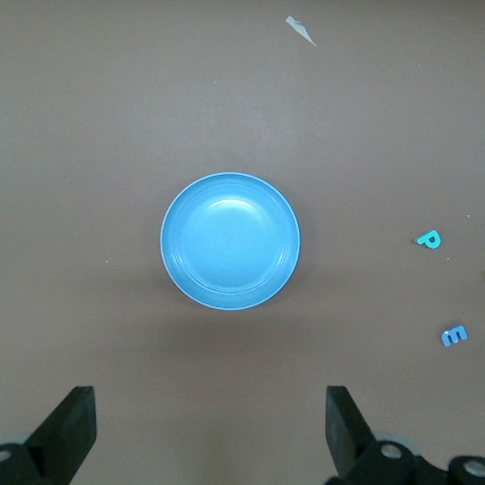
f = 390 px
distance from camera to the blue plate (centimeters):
57.3
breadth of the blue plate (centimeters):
19.8
